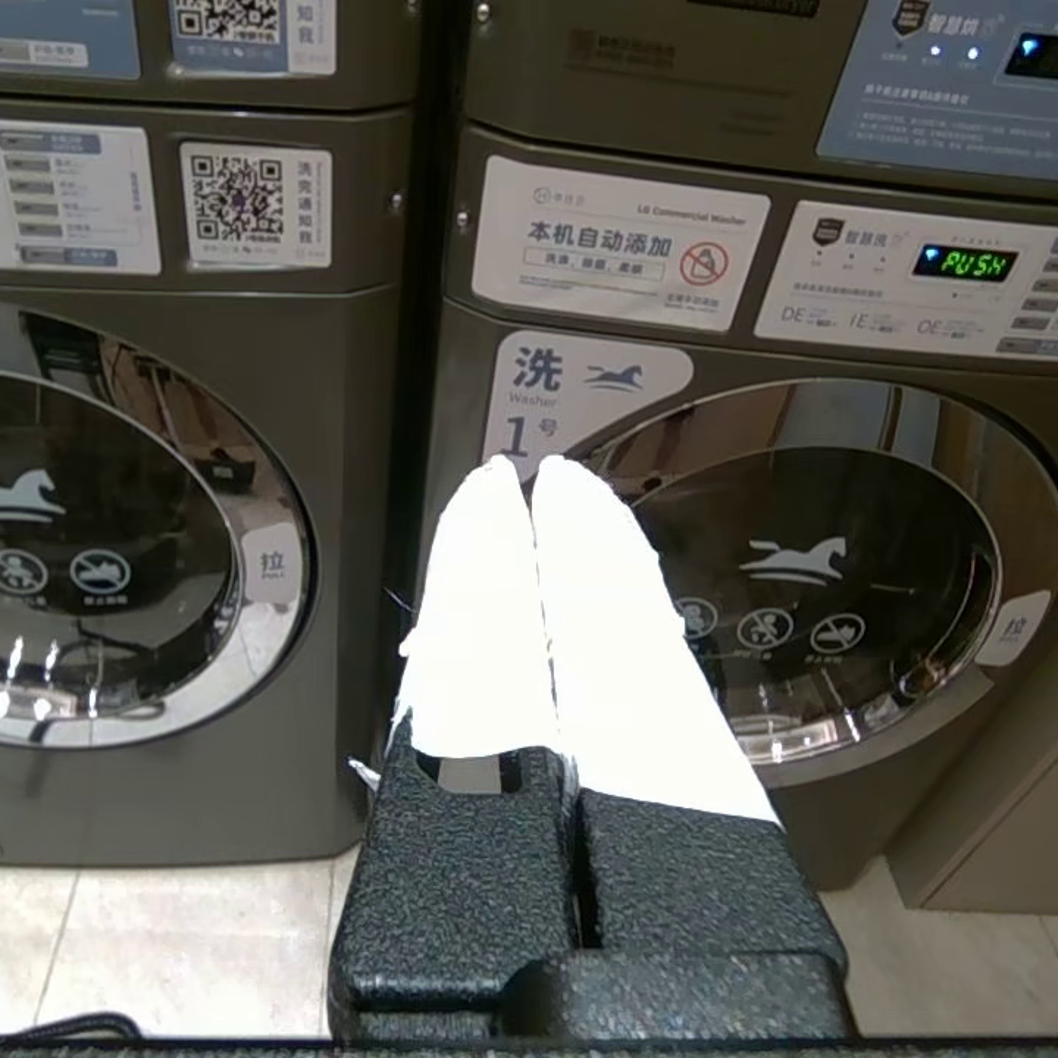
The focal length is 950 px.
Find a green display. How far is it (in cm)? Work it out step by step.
Position in the image: (951, 262)
Edge pixels: (916, 258), (1012, 268)
Size in pixels = √((1012 − 916)² + (268 − 258)²) = 97 px
Physical size ≈ 7.2 cm
Depth = focal length × physical size ÷ size in pixels = 950 × 7.2 ÷ 97 = 70.5 cm
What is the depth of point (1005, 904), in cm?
138.2
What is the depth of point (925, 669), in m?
0.993
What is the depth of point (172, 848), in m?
1.249
